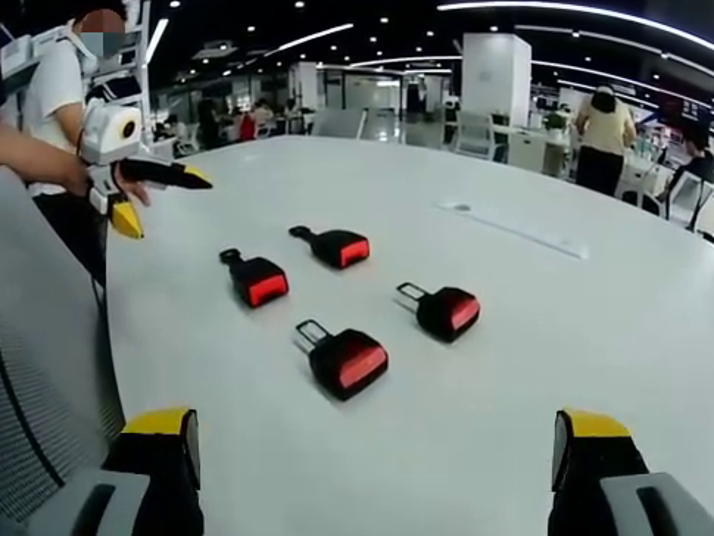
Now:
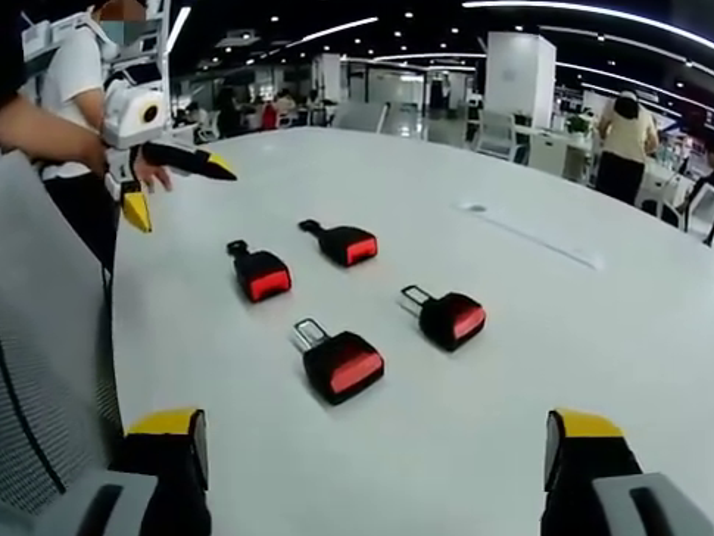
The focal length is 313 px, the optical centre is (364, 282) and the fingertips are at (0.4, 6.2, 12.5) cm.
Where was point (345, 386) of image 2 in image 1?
[353, 381]
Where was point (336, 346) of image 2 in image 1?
[339, 344]
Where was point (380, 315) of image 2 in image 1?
[378, 313]
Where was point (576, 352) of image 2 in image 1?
[568, 341]
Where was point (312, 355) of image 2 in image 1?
[317, 354]
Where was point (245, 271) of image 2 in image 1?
[241, 278]
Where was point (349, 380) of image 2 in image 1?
[357, 375]
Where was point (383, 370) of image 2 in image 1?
[387, 364]
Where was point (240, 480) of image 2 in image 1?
[241, 482]
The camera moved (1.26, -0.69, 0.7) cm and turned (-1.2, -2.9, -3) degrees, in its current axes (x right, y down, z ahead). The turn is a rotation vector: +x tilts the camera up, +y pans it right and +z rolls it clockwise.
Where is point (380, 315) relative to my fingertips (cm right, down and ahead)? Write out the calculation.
In image 1: (378, 313)
Lens distortion: small
With the camera's turn undone = (378, 313) rotated by (1.2, 2.9, 3) degrees = (392, 308)
Parallax in x = 392 - 380 = 12 px
Pixels from centre = 392 - 364 = 28 px
Depth = (focal length × move right - pixels from centre × move ahead) / parallax = (313 × 1.26 - 28 × 0.7) / 12 = (394.38 - 19.6) / 12 = 374.78 / 12 = 31.2 cm
Right of the camera = (x - centre x) × depth / focal length = (380 - 364) × 31.2 / 313 = 1.6 cm
Down from the camera = (y - centre y) × depth / focal length = (315 - 282) × 31.2 / 313 = 3.3 cm
Offset = (right, down, depth) - fingertips = (1.6, 3.3, 31.2) - (0.4, 6.2, 12.5) = (1.2, -2.9, 18.7) cm
Between the fingers? no
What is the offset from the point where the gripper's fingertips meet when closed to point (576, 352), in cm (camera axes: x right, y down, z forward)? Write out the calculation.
In image 1: (568, 341)
Lens distortion: too large to triangulate
Estimated depth ≈ 26.1 cm
Right of the camera ≈ 21.7 cm
Down from the camera ≈ 7.2 cm
Offset = (right, down, depth) - fingertips = (21.7, 7.2, 26.1) - (0.4, 6.2, 12.5) = (21.3, 1.0, 13.6) cm
Between the fingers? no
